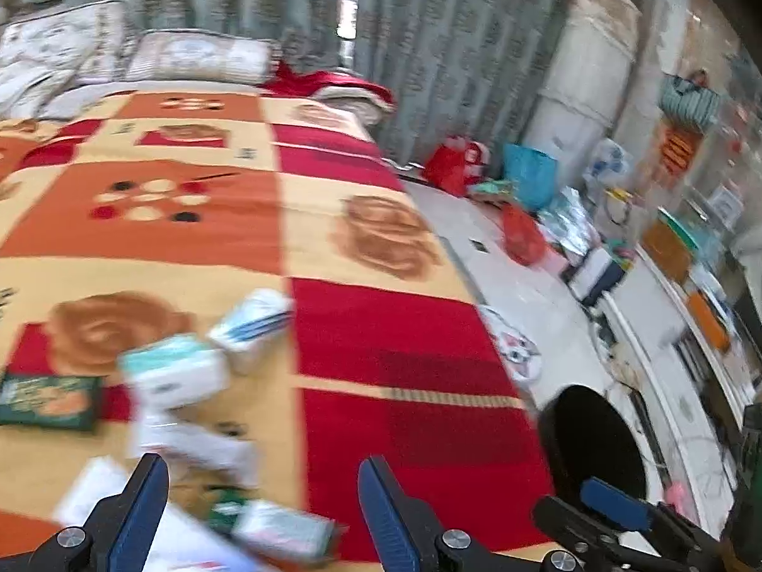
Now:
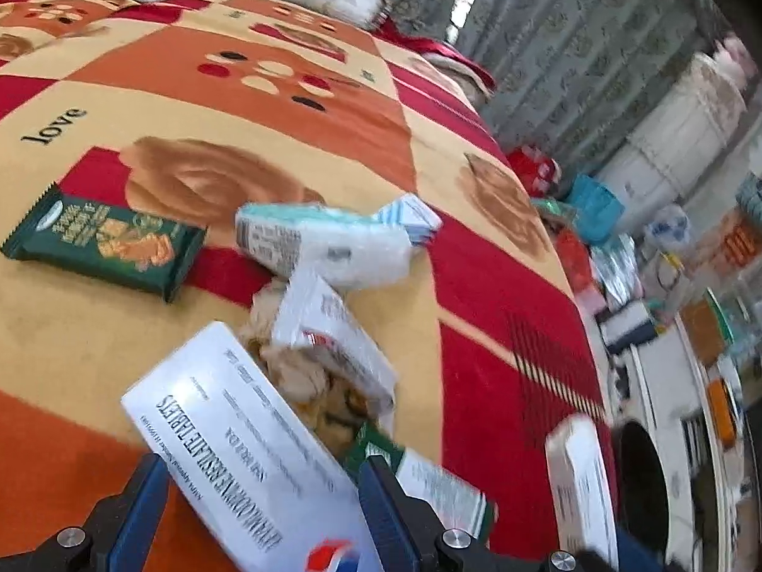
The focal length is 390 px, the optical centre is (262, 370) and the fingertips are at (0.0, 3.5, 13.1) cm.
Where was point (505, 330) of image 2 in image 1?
[374, 368]
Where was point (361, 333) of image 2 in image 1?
[199, 434]
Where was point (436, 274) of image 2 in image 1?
[297, 345]
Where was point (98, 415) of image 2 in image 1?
[60, 514]
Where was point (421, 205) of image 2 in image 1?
[269, 294]
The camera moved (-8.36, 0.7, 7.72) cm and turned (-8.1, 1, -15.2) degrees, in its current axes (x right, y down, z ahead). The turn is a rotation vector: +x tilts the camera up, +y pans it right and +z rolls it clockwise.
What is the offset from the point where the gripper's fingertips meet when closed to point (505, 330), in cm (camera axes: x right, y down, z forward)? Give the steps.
In image 1: (374, 368)
Lens distortion: too large to triangulate
Depth by eye ≈ 23.7 cm
Right of the camera ≈ 17.3 cm
Down from the camera ≈ -2.8 cm
Offset = (right, down, depth) − fingertips = (17.3, -2.8, 23.7) − (0.0, 3.5, 13.1) = (17.3, -6.3, 10.6) cm
If I closed now, would that point be between the fingertips? no
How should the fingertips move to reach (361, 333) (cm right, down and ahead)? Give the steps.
In image 1: (199, 434)
Lens distortion: small
Without the rotation = (199, 434) rotated by (8.1, -1, 15.2) degrees = (185, 360)
Parallax in x = 185 − 361 = -176 px
Pixels from centre = 185 − 262 = -77 px
Depth = (focal length × move right − pixels from centre × move ahead) / parallax = (390 × (-8.36) − (-77) × 7.72) / (-176) = (-3260.4 − (-594.44)) / (-176) = -2665.96 / (-176) = 15.1 cm
Right of the camera = (x − centre x) × depth / focal length = (361 − 262) × 15.1 / 390 = 3.8 cm
Down from the camera = (y − centre y) × depth / focal length = (333 − 370) × 15.1 / 390 = -1.4 cm
Offset = (right, down, depth) − fingertips = (3.8, -1.4, 15.1) − (0.0, 3.5, 13.1) = (3.8, -4.9, 2.0) cm
If I closed now, would that point be between the fingertips? no
